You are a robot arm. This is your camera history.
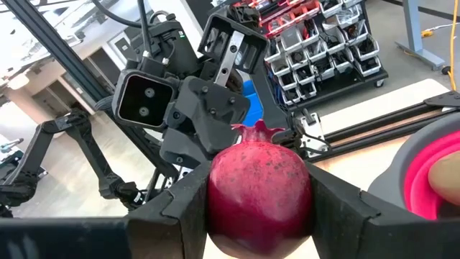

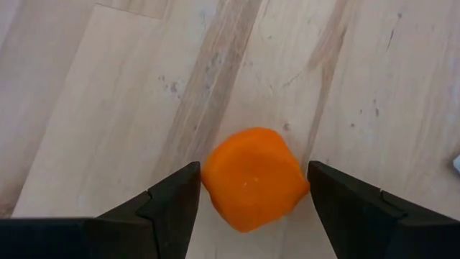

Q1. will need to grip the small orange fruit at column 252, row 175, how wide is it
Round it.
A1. ~4 centimetres.

